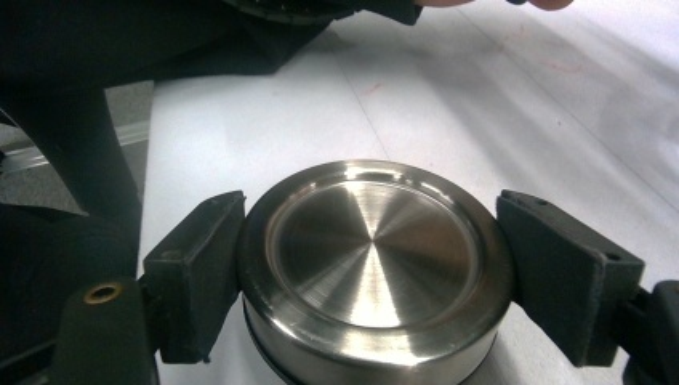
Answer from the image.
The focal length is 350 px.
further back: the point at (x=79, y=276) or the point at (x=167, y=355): the point at (x=79, y=276)
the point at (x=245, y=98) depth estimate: 187 mm
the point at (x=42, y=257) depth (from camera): 173 mm
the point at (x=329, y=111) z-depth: 177 mm
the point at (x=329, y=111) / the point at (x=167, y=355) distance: 135 mm
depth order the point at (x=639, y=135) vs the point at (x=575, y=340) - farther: the point at (x=639, y=135)
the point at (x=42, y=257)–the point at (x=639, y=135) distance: 290 mm
